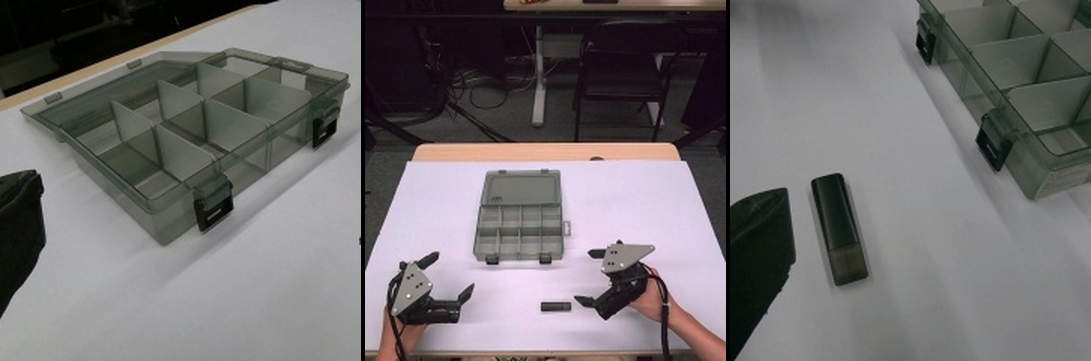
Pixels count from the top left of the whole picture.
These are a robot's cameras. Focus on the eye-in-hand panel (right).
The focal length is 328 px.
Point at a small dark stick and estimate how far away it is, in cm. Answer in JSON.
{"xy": [839, 227], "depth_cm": 16.6}
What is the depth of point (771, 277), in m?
0.073
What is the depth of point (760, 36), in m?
0.283
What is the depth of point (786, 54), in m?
0.269
